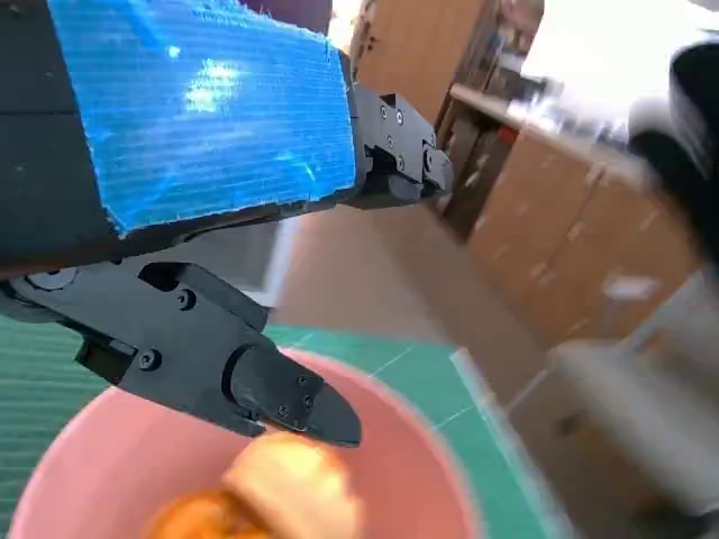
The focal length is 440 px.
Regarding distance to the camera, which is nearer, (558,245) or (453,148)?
(558,245)

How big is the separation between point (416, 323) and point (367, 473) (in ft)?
5.689

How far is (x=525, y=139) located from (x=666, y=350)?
4.869 feet

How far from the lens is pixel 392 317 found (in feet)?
6.469

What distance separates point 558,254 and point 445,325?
662mm

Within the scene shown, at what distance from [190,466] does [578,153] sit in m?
2.286

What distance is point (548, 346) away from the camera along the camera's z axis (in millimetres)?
2133

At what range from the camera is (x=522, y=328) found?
2.232 metres

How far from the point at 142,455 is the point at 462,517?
0.169 meters

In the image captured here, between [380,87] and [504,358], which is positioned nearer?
[504,358]

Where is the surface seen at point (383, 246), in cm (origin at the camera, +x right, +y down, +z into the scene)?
(15.2, -15.3, 261.2)

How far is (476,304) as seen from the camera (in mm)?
2309

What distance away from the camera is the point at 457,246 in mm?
2975

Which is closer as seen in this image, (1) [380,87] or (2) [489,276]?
(2) [489,276]

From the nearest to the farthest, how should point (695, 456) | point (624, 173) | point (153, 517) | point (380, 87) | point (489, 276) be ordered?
point (153, 517) → point (695, 456) → point (624, 173) → point (489, 276) → point (380, 87)

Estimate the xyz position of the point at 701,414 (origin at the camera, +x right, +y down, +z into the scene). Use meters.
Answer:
(0.948, 0.394, 1.203)

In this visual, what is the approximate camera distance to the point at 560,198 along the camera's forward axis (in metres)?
2.168

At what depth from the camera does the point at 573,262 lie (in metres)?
2.042

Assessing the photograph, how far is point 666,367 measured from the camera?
54.02 inches

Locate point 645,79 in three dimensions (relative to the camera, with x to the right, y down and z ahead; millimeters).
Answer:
(1406, -946, 2133)

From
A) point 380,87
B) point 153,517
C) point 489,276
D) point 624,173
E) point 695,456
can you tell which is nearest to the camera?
point 153,517

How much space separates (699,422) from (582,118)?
184.9cm

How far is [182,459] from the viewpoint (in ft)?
0.817
